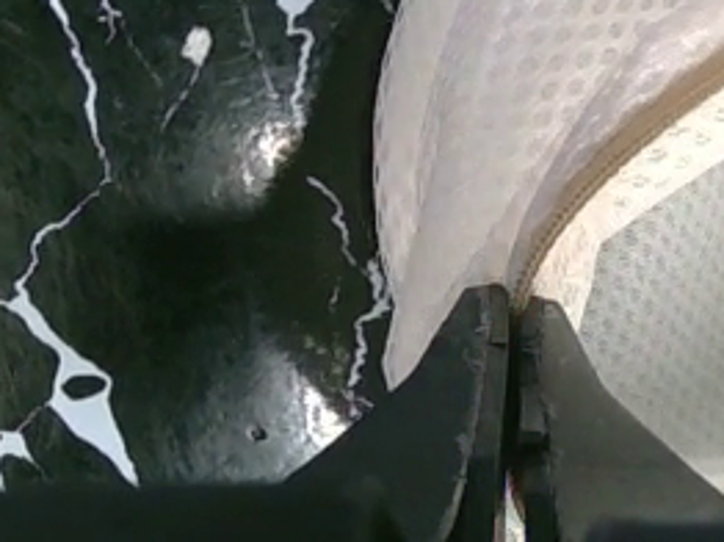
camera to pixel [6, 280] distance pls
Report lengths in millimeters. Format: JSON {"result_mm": 202}
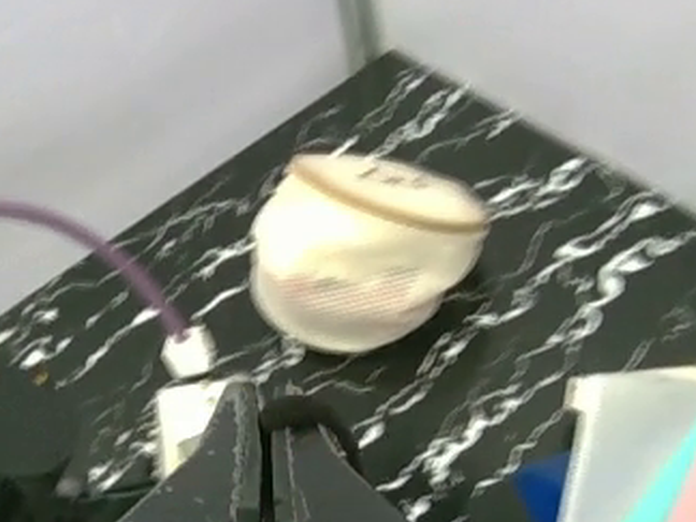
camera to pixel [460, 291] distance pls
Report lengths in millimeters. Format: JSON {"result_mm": 718}
